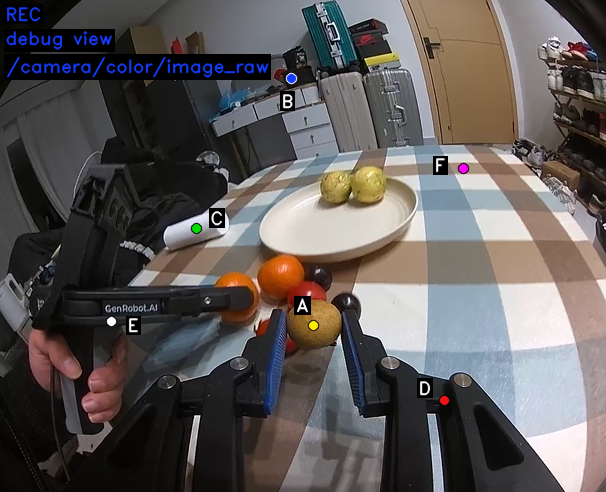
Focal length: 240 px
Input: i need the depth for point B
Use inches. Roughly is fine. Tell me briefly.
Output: Estimated at 61 in.
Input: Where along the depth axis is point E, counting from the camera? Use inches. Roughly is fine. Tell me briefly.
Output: 4 in, roughly.
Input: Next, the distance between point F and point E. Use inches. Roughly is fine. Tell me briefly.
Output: 20 in
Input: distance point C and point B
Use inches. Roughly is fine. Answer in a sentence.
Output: I get 68 in.
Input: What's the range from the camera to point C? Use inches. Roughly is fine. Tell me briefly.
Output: 15 in from the camera.
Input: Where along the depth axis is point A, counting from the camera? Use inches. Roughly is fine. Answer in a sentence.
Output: That's 4 in.
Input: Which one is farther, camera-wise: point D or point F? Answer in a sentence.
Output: That's point F.
